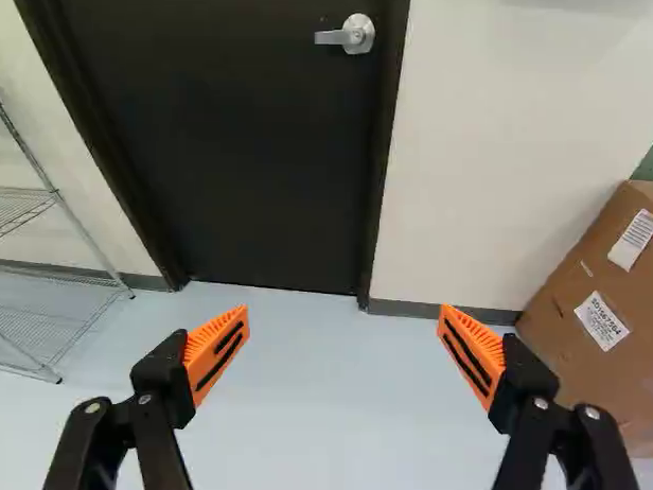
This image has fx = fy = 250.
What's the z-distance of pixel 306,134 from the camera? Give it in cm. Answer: 78.2 centimetres
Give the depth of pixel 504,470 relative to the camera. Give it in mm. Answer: 75 millimetres
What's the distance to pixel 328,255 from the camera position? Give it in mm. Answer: 1044 millimetres
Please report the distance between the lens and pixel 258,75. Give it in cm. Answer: 71.1 centimetres
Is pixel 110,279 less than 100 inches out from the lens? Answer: yes
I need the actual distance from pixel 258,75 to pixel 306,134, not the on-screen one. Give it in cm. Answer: 19.3 centimetres
